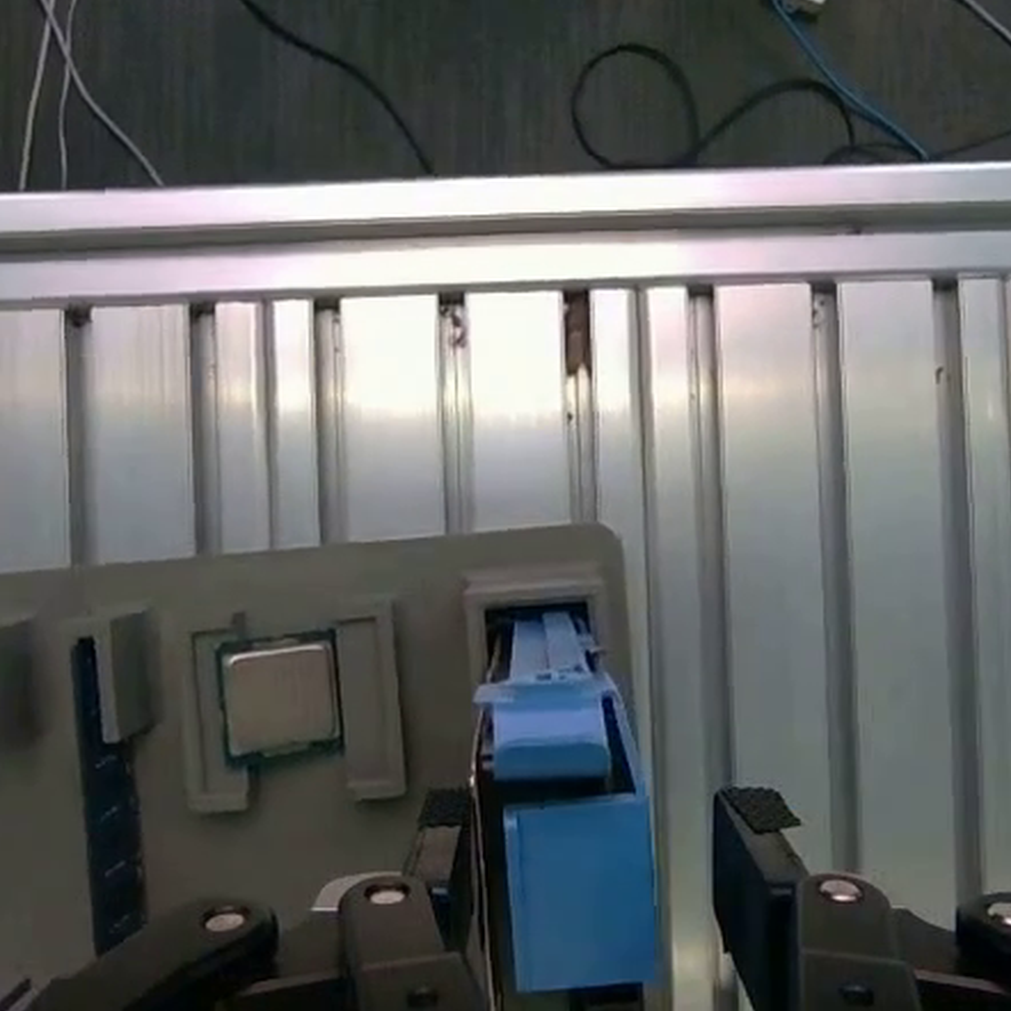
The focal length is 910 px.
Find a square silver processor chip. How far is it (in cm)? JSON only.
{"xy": [282, 682], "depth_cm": 27.0}
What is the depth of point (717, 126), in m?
1.14
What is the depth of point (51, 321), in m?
0.29
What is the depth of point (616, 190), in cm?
29.1
